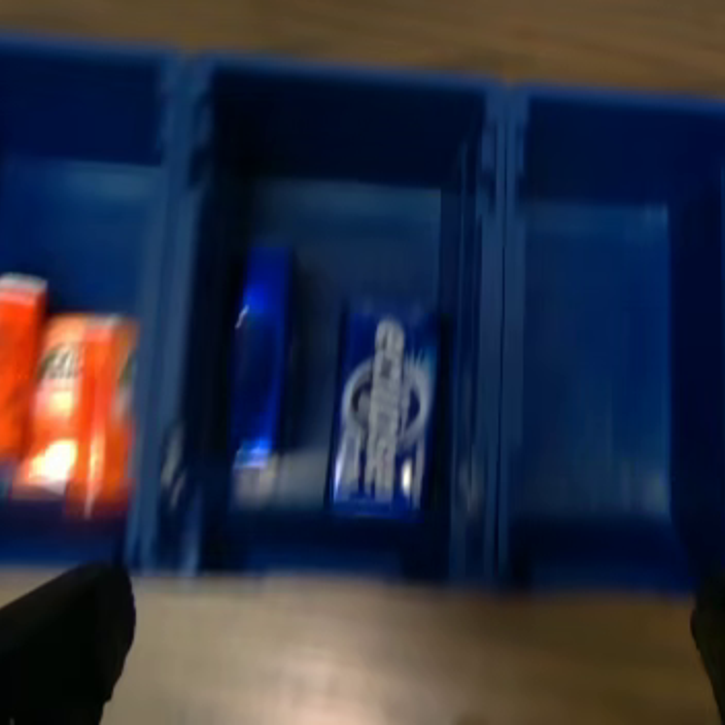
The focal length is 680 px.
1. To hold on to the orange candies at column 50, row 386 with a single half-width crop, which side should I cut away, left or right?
right
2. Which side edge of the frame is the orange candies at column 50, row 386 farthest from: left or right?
right
